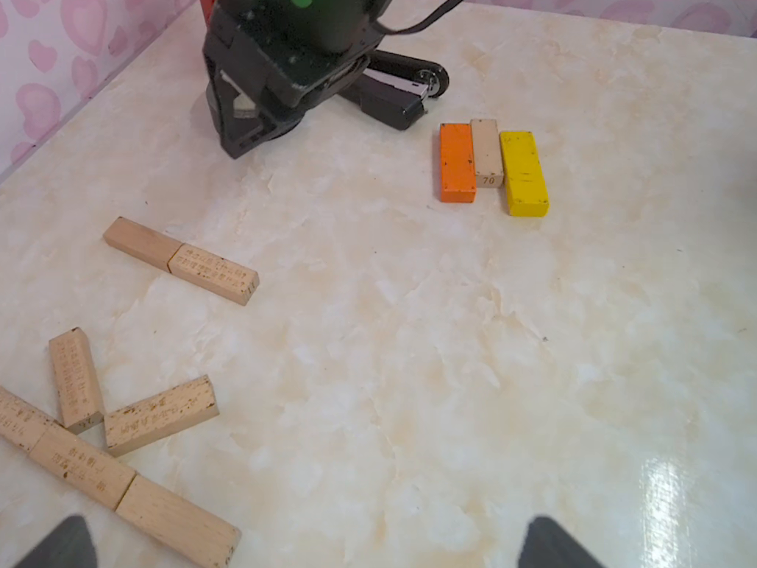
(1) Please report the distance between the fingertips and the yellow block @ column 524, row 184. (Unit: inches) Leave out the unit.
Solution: 15.5
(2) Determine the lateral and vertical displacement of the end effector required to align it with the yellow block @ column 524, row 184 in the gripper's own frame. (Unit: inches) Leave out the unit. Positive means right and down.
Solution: (7.4, 2.0)
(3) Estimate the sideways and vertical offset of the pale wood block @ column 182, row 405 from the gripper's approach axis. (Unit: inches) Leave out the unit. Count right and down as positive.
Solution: (-3.4, 5.9)
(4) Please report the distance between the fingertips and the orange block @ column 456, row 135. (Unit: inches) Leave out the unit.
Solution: 16.8
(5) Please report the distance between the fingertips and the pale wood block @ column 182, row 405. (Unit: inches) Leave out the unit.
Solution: 10.4
